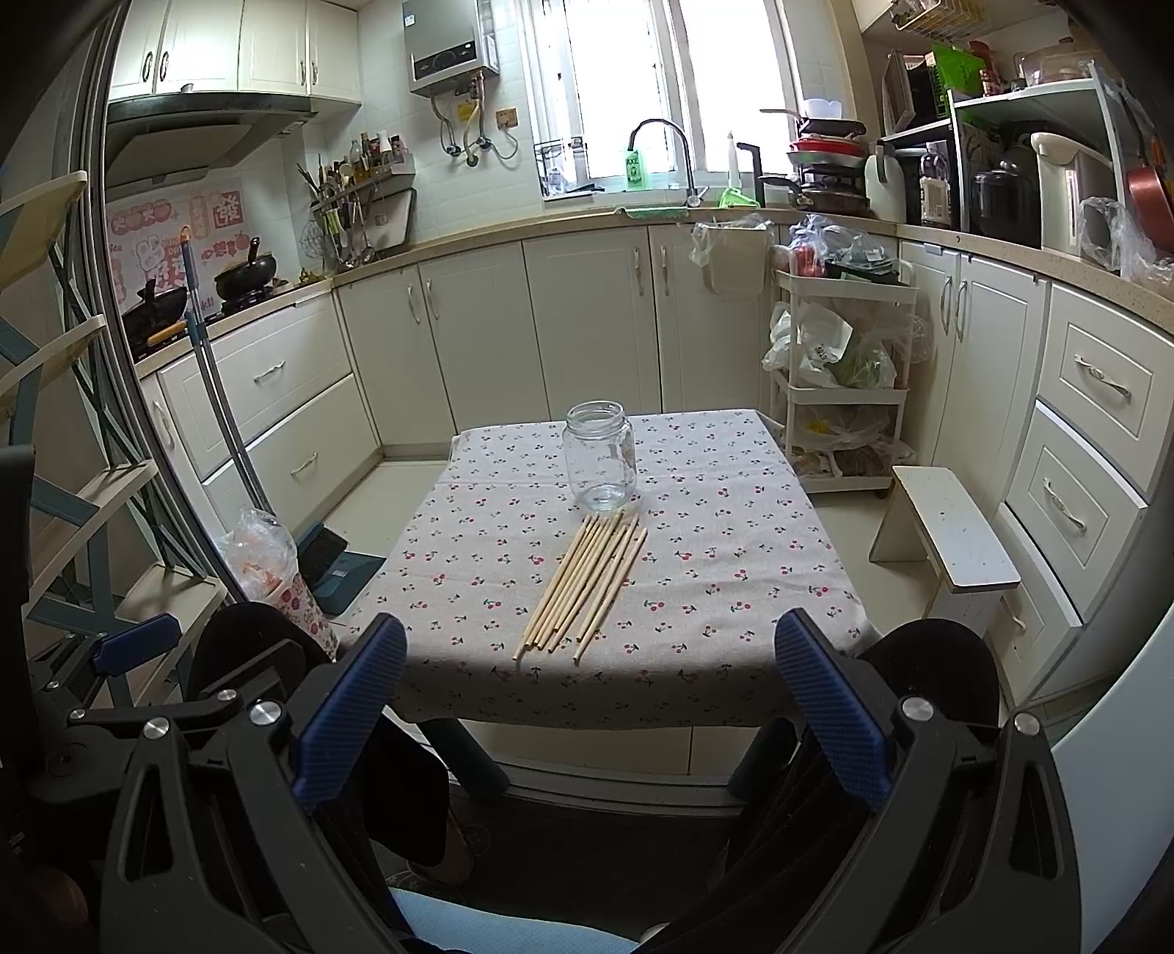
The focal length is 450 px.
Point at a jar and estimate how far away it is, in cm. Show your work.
Position in the image: (600, 456)
Edges: (564, 462), (635, 454)
Apparent span = √((635 - 564)² + (462 - 454)²) = 71 px
Physical span ≈ 8.3 cm
Depth = focal length · physical span / apparent span = 450 · 8.3 / 71 = 52.6 cm
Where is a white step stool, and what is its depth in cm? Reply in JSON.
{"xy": [947, 540], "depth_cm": 62.5}
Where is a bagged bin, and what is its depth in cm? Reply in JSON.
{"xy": [276, 573], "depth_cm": 74.0}
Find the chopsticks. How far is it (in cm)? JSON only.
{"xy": [588, 584], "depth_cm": 44.6}
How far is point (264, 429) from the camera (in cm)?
111.0
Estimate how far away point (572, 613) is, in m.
0.410
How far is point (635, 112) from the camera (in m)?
1.370
